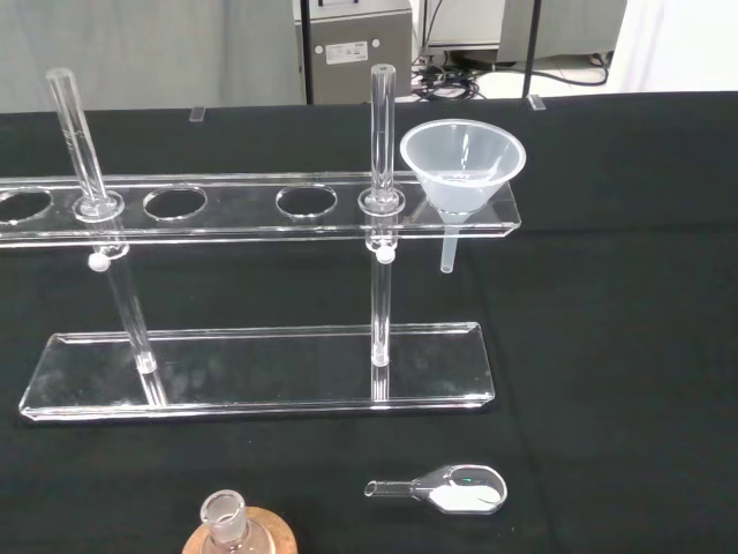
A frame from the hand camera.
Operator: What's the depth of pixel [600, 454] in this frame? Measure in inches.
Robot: Around 22.6 in.
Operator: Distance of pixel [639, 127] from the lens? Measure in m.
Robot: Around 0.997 m.
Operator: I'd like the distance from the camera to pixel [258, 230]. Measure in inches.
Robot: Around 19.5 in.
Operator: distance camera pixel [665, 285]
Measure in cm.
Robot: Around 73.7 cm.
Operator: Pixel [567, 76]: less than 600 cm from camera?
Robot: Yes.
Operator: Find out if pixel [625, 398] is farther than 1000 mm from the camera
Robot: No.
